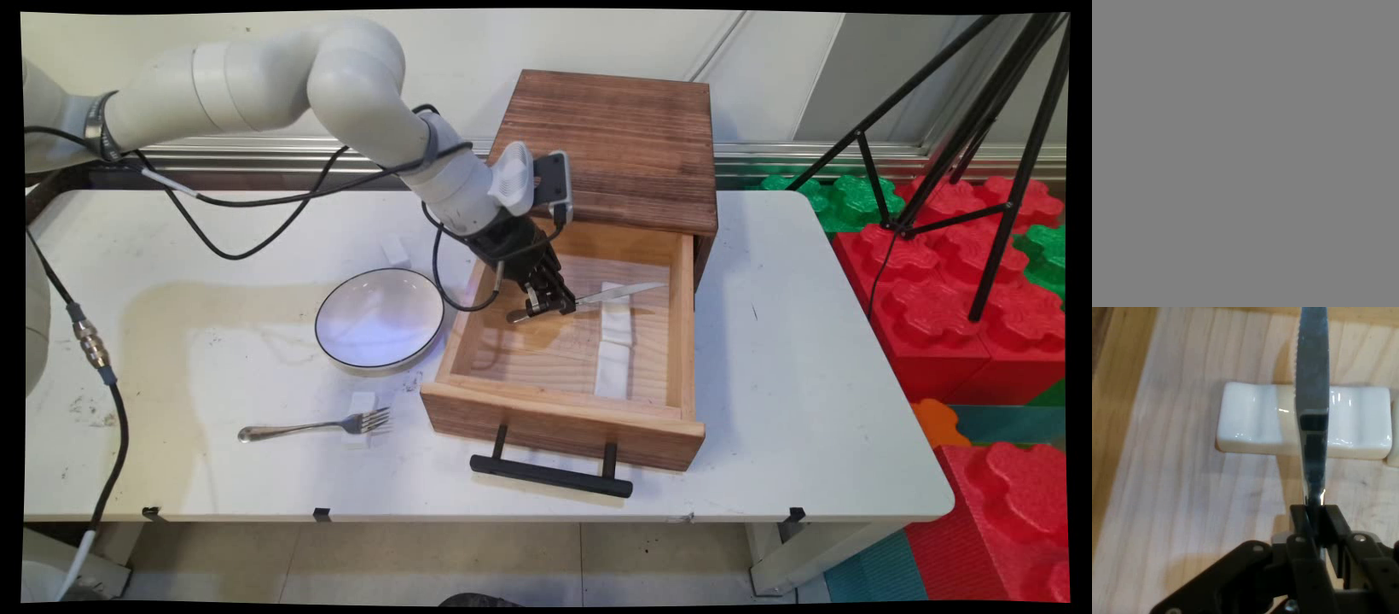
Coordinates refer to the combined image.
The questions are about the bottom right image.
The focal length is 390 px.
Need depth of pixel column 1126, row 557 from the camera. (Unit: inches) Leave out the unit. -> 9.6
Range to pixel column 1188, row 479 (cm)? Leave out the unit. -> 25.3
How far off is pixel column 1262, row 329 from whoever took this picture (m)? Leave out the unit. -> 0.275
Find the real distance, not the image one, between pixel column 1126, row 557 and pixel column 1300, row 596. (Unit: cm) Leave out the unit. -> 17.3
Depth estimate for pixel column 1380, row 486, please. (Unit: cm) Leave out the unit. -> 24.3
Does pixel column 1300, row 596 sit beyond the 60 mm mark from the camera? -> yes
